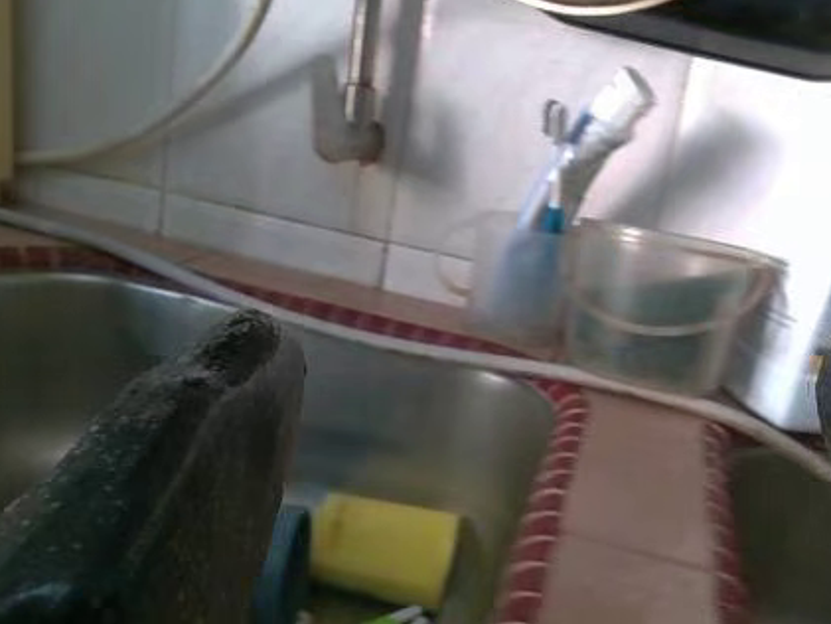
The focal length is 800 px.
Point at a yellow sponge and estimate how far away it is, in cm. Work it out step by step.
Pixel: (385, 551)
Endpoints: (374, 598), (391, 504)
Size in pixels = √((391 − 374)² + (598 − 504)²) = 96 px
Physical size ≈ 6.0 cm
Distance from the camera = focal length × physical size ÷ size in pixels = 800 × 6.0 ÷ 96 = 50.0 cm
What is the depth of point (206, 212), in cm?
61.8
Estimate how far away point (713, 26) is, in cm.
48.4
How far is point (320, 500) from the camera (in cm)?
54.5
